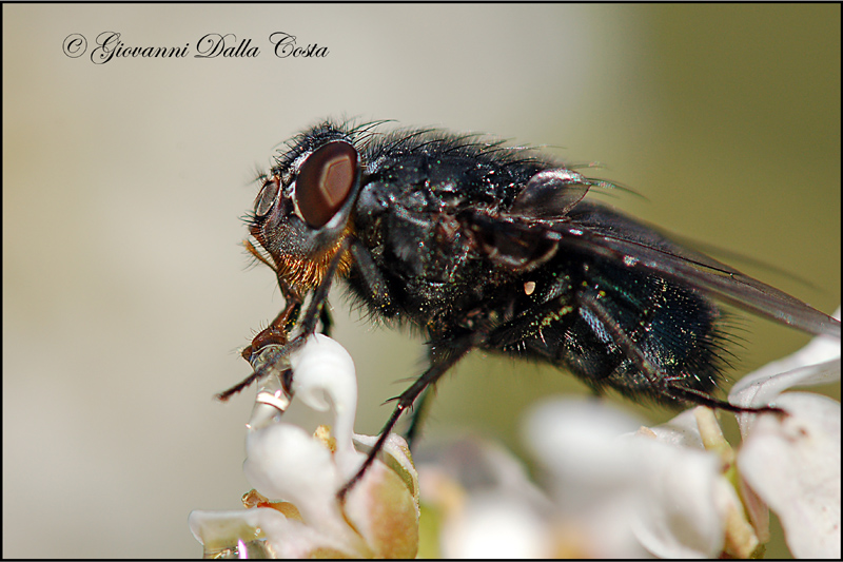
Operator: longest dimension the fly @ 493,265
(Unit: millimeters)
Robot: 13 millimeters
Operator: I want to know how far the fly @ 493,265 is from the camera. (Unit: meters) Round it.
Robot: 0.03 meters
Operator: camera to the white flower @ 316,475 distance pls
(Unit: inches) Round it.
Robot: 1 inch
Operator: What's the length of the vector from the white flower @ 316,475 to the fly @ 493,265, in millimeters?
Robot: 7 millimeters
